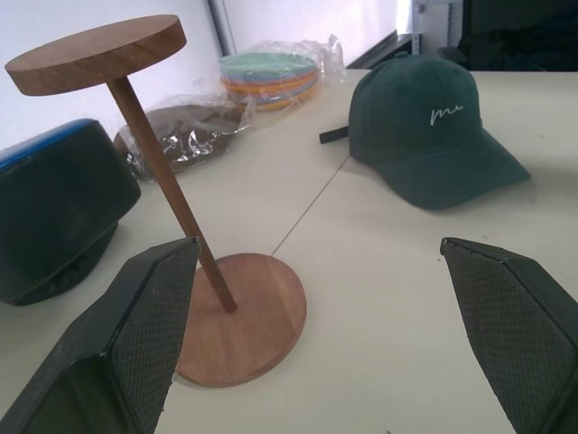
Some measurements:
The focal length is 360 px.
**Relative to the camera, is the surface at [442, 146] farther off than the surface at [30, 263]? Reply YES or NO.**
YES

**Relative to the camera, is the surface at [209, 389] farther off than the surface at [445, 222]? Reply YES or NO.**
NO

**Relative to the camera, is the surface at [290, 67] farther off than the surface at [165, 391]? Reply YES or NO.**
YES

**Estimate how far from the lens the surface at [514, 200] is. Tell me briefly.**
Roughly 38.9 centimetres.

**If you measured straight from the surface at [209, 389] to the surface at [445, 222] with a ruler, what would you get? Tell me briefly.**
I'd say 28.2 centimetres.

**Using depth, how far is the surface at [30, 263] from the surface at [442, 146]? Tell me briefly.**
The distance is about 44.3 centimetres.

